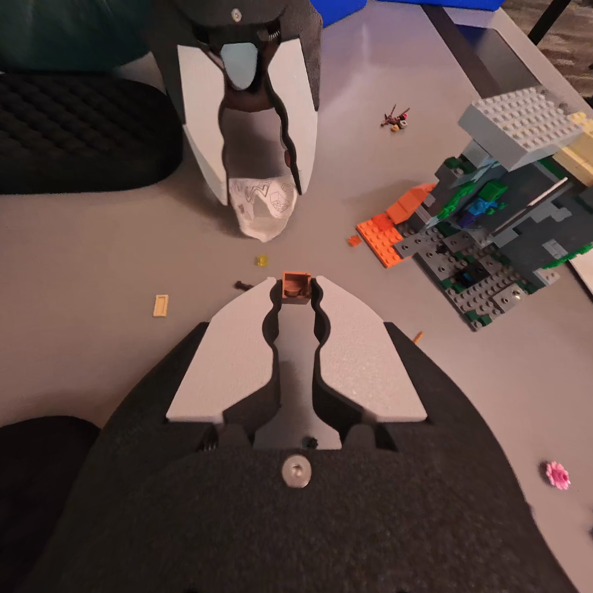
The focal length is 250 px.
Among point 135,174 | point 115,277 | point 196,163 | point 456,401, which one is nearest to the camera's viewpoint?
point 456,401

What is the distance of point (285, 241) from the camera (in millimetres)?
214

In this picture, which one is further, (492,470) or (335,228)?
(335,228)

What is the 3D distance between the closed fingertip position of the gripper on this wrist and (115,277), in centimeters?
13.7

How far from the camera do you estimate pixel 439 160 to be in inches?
11.26

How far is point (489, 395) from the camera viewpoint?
0.18m

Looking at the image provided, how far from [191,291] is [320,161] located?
18.7cm

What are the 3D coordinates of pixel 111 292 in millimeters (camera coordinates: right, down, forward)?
(-131, -3, 177)

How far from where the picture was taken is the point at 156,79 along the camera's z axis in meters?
0.27

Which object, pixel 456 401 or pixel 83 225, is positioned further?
pixel 83 225

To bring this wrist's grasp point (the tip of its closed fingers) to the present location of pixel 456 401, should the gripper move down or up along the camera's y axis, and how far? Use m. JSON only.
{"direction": "down", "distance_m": 0.037}

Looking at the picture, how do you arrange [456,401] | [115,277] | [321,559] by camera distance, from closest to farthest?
[321,559] < [456,401] < [115,277]

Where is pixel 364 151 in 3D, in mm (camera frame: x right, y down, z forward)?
(76, -160, 275)

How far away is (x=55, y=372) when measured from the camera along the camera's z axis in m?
0.15

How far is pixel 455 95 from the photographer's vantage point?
0.35 m

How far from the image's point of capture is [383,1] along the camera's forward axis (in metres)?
0.44

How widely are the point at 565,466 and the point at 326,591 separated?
9.38 inches

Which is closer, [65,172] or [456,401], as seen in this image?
[456,401]

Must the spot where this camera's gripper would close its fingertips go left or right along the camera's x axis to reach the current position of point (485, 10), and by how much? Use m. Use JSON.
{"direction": "right", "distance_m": 0.369}

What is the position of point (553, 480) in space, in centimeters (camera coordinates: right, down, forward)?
(16.7, 12.0, 16.2)

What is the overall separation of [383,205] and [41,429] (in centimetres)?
29.5

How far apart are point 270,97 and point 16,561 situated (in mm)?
283

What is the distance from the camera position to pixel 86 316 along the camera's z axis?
0.551ft

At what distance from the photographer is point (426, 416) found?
6.3cm

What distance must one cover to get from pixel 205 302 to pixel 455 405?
0.532 ft

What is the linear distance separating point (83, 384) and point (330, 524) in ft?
0.57

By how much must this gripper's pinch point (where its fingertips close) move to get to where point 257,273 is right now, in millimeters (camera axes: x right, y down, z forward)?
(-31, -10, 55)
